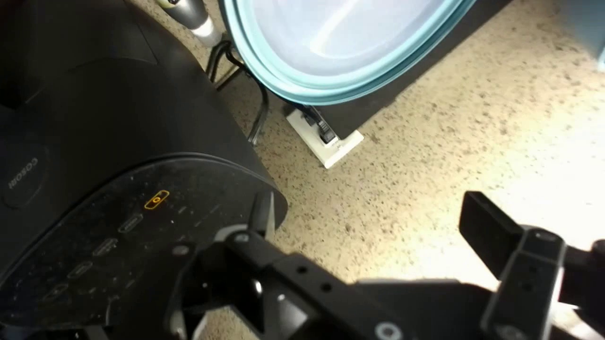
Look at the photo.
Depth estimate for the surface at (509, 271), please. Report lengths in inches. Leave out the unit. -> 3.6
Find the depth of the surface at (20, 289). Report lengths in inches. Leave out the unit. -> 11.2
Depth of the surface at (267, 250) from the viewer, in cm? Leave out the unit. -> 10.8
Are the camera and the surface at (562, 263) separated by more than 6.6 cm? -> yep
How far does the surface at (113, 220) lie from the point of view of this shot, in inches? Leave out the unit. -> 11.2
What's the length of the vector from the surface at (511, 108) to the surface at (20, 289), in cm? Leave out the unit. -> 55.4
